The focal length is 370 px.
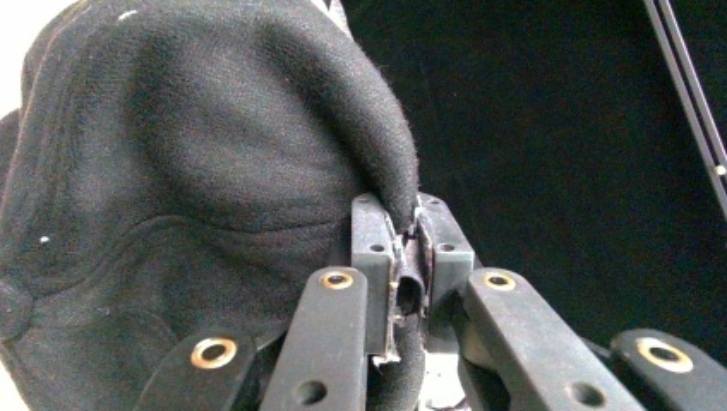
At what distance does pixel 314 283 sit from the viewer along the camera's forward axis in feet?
0.236

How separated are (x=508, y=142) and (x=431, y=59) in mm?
404

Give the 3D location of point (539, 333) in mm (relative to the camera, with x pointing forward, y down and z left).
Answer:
(59, 20, -28)

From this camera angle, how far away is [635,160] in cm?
94.2

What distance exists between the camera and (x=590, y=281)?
1049 millimetres

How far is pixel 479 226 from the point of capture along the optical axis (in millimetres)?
1248

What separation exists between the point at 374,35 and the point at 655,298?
4.070 ft

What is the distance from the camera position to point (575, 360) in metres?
0.054

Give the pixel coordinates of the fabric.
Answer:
(198,187)

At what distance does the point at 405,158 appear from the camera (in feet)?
0.332

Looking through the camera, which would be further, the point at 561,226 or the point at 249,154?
the point at 561,226

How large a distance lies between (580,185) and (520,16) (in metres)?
0.522

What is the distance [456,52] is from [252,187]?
1257mm

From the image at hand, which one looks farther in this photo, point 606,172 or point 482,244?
point 482,244

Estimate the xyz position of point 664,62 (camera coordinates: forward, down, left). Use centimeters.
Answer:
(88.2, -34.3, -71.8)

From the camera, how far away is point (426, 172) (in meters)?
1.360

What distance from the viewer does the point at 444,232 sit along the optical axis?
0.091 metres
